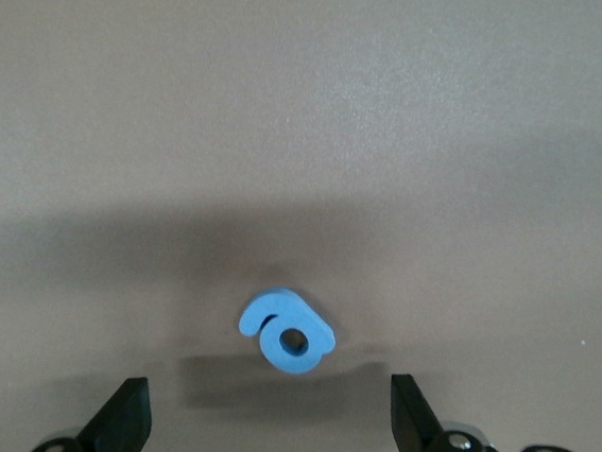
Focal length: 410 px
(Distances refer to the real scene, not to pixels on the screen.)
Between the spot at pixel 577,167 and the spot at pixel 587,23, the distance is 4.8 centimeters.
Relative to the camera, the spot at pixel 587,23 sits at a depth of 14.0 centimeters.
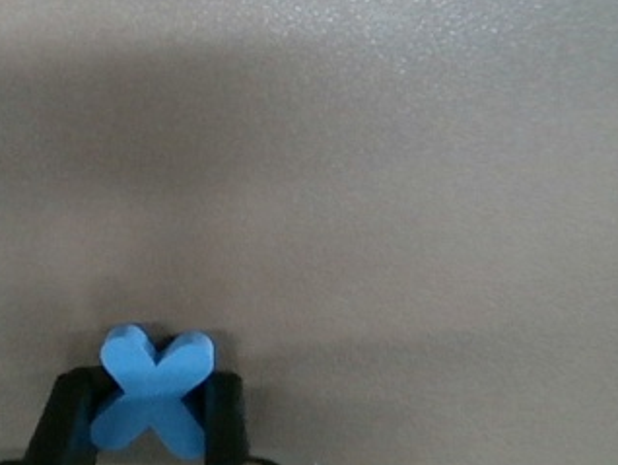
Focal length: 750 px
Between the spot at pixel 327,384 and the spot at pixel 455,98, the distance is 6.3 centimeters.
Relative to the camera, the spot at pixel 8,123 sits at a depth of 14.1 centimeters.
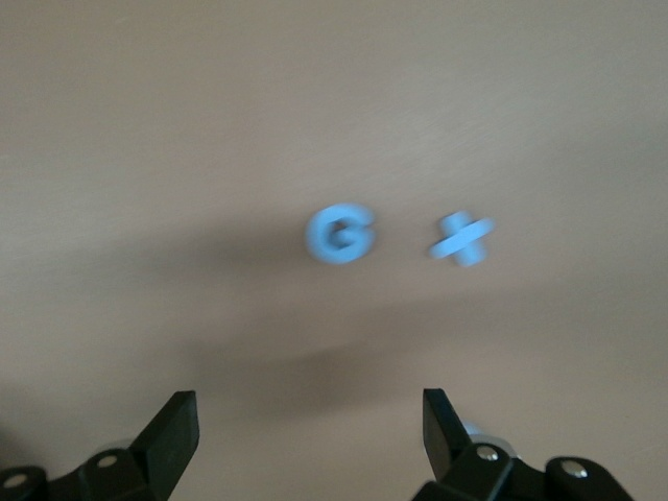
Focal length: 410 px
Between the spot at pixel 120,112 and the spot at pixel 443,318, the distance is 21.4 centimeters.
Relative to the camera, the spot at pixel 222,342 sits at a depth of 23.7 centimeters.
